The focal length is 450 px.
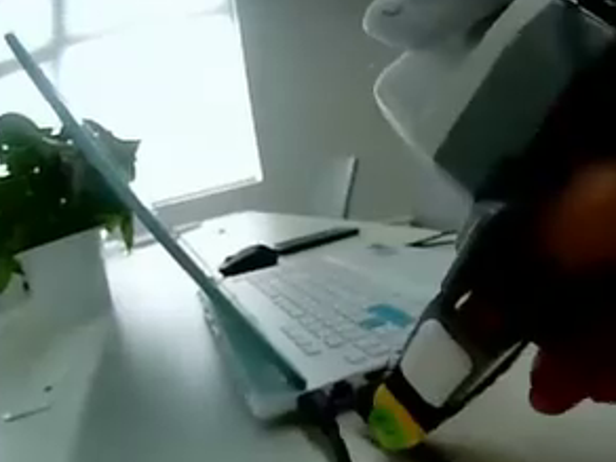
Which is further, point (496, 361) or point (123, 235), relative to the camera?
point (123, 235)

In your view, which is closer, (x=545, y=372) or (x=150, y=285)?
(x=545, y=372)

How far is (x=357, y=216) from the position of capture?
2.958 m

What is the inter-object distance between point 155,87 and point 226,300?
8.756 feet

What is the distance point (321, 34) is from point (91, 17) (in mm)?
1512

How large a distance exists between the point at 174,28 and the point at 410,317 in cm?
276.5

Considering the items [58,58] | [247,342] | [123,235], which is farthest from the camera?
[58,58]

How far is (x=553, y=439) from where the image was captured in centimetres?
16.6

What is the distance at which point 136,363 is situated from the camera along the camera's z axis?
0.397 m

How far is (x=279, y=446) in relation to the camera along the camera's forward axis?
0.712 ft

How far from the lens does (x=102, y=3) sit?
237.8cm

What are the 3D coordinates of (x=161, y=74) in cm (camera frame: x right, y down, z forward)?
(-92.1, -97.0, 254.6)

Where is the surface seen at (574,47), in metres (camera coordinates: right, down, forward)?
(0.061, -0.047, 0.087)

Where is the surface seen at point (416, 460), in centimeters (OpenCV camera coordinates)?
(4.7, 10.4, 18.0)

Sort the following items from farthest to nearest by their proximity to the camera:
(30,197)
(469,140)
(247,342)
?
(30,197)
(247,342)
(469,140)

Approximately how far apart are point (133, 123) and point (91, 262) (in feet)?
6.918

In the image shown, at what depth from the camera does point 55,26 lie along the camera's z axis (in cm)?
230.7

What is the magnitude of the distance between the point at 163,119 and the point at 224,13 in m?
0.771

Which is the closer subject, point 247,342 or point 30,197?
point 247,342

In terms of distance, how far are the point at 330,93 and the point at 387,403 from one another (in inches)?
111.77

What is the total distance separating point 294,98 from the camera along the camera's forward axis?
9.113ft

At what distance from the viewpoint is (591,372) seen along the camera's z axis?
111 millimetres

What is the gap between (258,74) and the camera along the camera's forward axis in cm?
270.8
